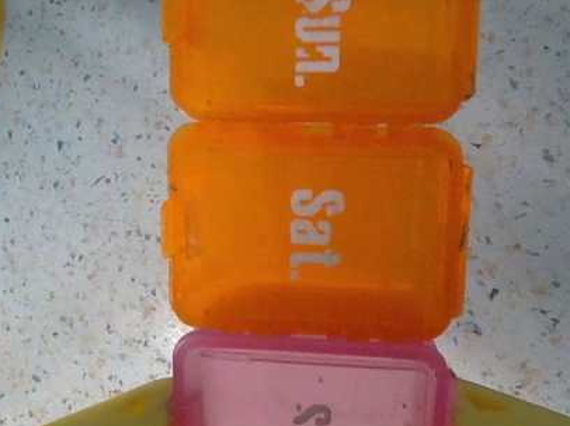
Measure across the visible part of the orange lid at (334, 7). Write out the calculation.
Actual span ≈ 4.0 cm
Endpoints: (164, 7), (478, 7)
Span in pixels = 478 - 164 = 314 px
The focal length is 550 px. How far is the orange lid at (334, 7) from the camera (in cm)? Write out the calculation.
Depth = focal length * actual span / span in pixels = 550 * 4.0 / 314 = 7.0 cm
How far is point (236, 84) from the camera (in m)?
0.071
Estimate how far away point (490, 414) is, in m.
0.077
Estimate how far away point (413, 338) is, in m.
0.072
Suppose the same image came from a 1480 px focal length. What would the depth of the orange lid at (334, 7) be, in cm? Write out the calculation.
Depth = focal length * actual span / span in pixels = 1480 * 4.0 / 314 = 18.9 cm
